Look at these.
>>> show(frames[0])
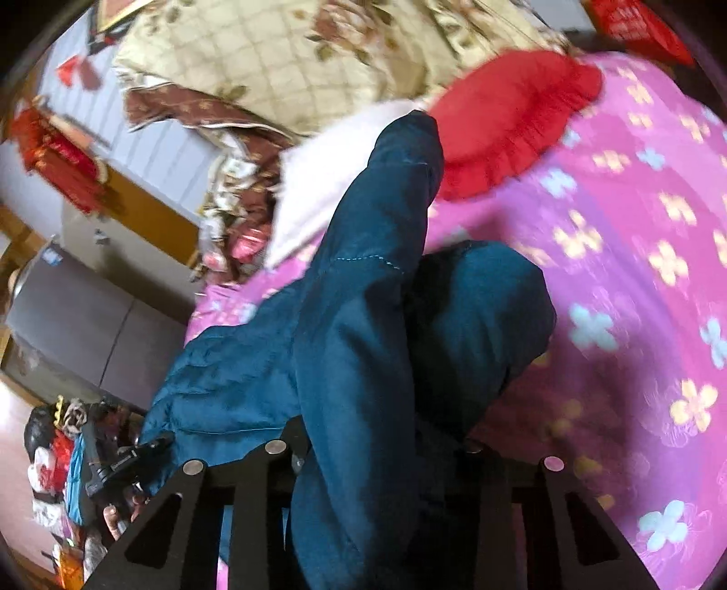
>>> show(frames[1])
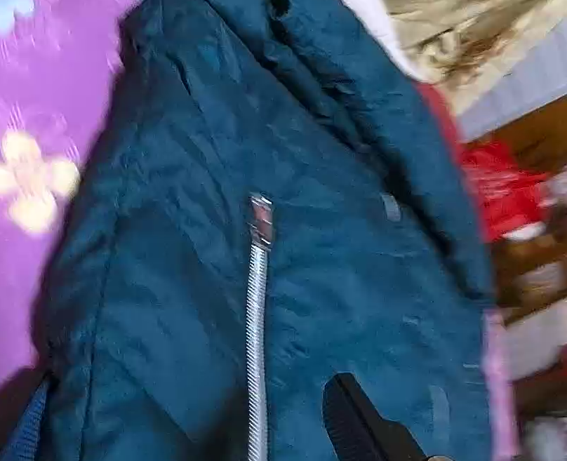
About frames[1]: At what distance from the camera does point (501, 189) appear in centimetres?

142.3

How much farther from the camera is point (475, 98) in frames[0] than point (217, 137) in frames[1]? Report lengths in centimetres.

9.0

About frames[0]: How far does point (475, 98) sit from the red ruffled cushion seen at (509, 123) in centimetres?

6.8

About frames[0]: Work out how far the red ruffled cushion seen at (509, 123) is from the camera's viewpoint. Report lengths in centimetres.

24.5

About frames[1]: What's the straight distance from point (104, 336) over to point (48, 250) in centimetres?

4.0

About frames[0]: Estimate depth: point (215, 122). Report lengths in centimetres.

54.1

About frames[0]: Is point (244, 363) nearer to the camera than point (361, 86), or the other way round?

point (244, 363)

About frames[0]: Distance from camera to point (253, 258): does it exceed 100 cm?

no

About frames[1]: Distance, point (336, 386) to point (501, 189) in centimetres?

154.6

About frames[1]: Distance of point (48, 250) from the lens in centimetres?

12.1

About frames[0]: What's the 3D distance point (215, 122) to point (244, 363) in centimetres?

72.0

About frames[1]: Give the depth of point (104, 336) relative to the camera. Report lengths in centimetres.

10.1

